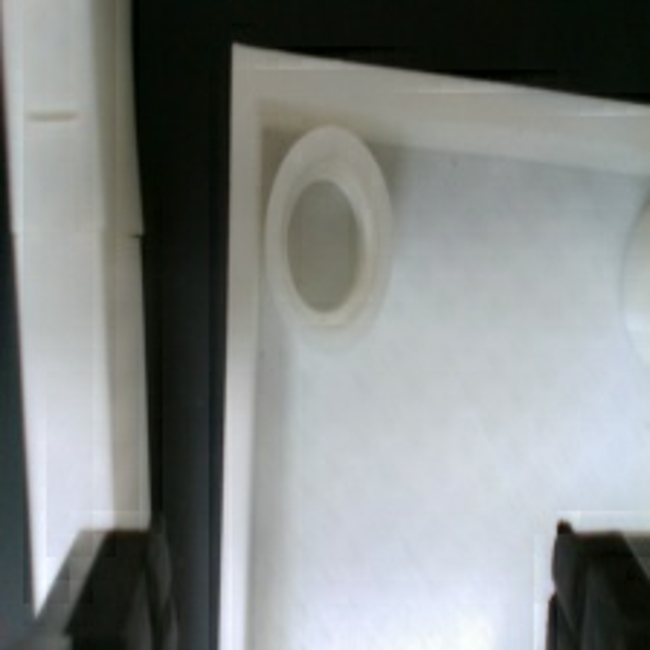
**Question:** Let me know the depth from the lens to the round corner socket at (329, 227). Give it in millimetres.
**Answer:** 132

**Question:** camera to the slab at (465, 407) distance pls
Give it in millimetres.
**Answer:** 139

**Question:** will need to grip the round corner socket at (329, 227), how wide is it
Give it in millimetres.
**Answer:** 36

